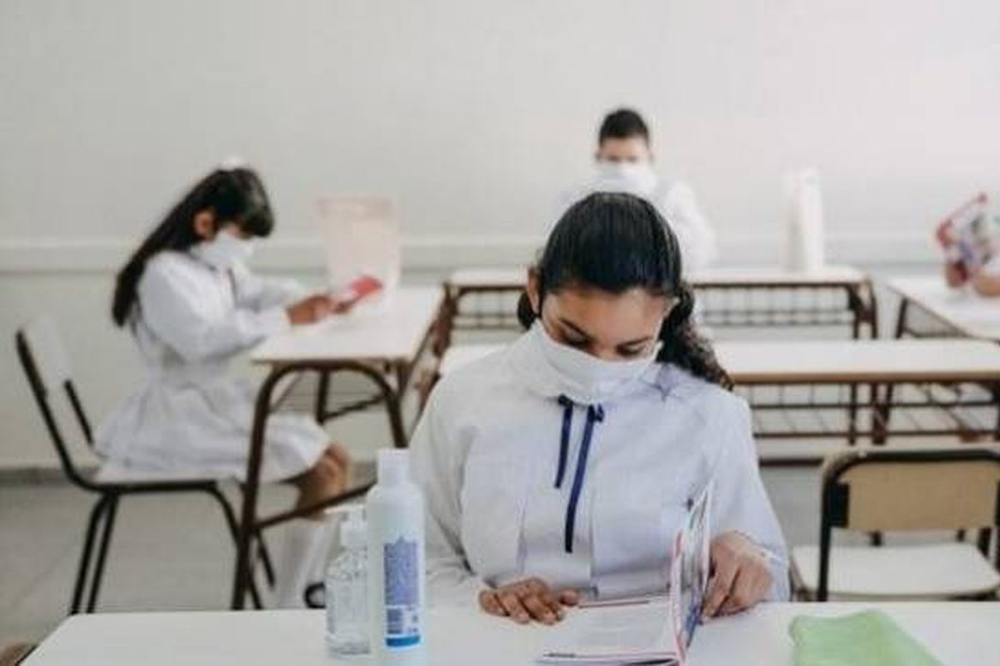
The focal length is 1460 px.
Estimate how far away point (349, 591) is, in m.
1.481
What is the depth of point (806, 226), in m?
4.262
